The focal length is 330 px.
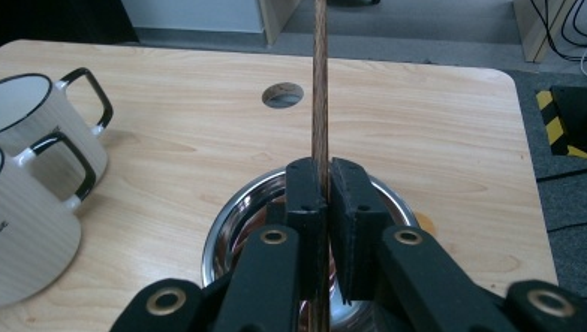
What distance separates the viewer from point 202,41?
67.85 inches

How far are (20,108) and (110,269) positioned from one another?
0.585ft

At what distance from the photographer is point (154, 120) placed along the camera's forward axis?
382 millimetres

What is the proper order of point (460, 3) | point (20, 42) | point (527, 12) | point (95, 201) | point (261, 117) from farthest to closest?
point (460, 3), point (527, 12), point (20, 42), point (261, 117), point (95, 201)

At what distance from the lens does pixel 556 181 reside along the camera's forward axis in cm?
96.5

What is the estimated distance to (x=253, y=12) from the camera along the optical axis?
5.100 feet

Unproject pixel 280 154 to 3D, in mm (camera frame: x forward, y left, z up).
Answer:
(323, 13, 11)

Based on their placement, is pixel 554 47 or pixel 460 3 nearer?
pixel 554 47

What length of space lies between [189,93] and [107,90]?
125 millimetres

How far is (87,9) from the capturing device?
138.0 cm

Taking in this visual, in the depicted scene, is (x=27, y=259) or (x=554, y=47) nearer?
(x=27, y=259)

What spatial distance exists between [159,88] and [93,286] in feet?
0.858

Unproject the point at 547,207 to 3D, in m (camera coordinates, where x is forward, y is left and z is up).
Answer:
(0.915, -0.720, -0.117)

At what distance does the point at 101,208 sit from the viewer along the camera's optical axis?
30.4 centimetres

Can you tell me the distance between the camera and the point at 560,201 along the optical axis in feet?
3.028

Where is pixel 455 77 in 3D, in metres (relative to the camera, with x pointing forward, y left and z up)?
(0.371, -0.186, 0.102)

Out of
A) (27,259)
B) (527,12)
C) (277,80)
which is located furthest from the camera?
(527,12)

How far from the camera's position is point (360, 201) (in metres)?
0.079

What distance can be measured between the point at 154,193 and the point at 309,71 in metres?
0.235

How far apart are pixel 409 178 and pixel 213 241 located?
0.577ft

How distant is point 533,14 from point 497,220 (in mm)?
1524

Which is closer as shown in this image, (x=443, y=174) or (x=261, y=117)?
(x=443, y=174)

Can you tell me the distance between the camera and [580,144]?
39.88 inches
